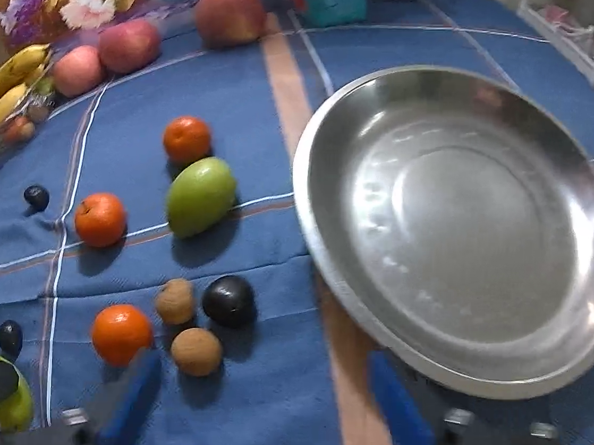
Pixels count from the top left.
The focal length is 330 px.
Question: Is the smaller green fruit located at (201, 196)'s width bigger than 2.1 cm?
Answer: Yes

Question: Estimate the distance between the camera and the shallow polished steel dish.
Answer: 17.7 cm

